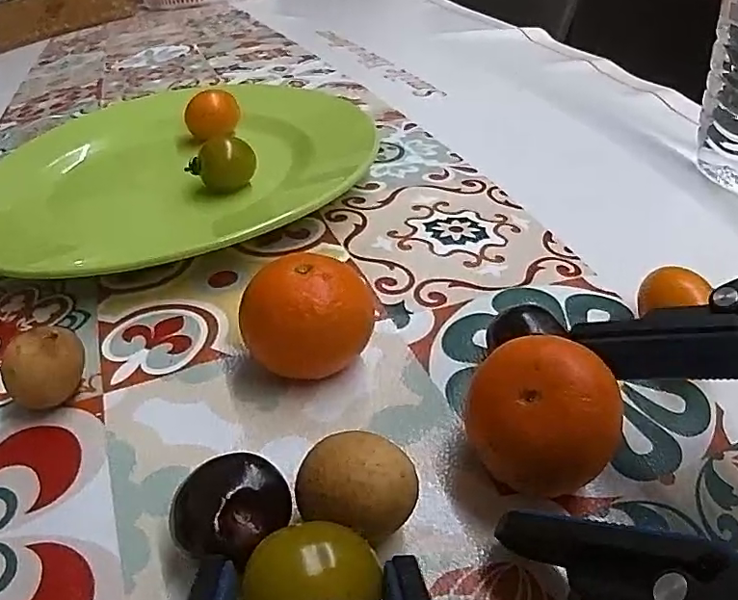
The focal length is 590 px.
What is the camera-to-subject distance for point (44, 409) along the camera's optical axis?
16.8 centimetres

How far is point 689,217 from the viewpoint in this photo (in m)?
0.286

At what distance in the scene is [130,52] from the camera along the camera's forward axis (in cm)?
59.9

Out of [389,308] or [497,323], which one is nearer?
[497,323]

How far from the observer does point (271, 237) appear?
0.247 meters

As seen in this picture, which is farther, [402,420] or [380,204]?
[380,204]

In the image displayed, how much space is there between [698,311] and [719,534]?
0.203ft

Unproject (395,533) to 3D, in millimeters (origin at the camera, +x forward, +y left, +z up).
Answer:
(137, -7, -56)

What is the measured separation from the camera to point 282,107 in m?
0.339

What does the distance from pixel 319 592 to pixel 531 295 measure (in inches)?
5.75

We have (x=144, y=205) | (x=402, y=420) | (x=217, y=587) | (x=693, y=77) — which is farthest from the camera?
(x=693, y=77)

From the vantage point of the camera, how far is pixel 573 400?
0.131 meters

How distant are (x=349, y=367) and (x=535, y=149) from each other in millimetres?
217

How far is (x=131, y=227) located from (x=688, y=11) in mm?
2577

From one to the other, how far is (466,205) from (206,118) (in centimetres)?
14.9

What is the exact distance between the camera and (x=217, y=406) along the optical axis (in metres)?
0.170

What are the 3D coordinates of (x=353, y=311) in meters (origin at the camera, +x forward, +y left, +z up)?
(0.168, 0.004, -0.003)

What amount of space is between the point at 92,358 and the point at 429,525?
0.127m

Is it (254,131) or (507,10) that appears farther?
(507,10)

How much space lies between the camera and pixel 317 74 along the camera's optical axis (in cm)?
45.8

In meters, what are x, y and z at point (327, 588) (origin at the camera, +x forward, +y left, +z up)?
(0.103, 0.007, -0.055)

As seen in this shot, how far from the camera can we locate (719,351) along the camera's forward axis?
0.414 ft

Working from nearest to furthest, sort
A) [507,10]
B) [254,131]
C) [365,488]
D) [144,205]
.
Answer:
[365,488]
[144,205]
[254,131]
[507,10]
